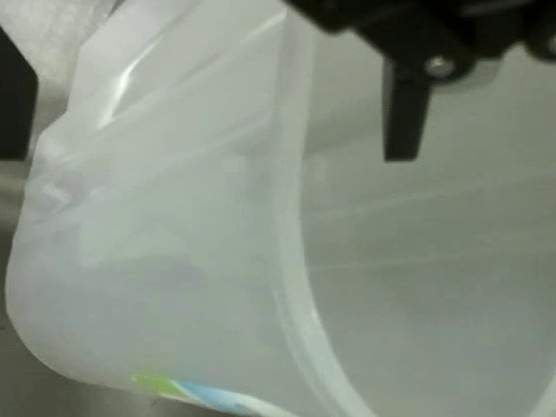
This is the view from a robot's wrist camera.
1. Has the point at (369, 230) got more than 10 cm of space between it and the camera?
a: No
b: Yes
b
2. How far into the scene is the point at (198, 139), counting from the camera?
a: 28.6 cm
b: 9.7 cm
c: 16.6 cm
c
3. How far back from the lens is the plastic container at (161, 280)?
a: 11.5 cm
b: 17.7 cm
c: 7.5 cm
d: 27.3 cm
b
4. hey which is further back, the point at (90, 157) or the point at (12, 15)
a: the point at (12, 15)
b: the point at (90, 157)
a
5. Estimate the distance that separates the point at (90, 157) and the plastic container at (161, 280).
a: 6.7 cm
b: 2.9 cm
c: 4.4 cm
a
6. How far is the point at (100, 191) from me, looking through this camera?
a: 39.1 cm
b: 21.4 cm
b
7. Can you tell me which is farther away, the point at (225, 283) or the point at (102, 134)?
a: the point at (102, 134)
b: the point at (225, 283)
a
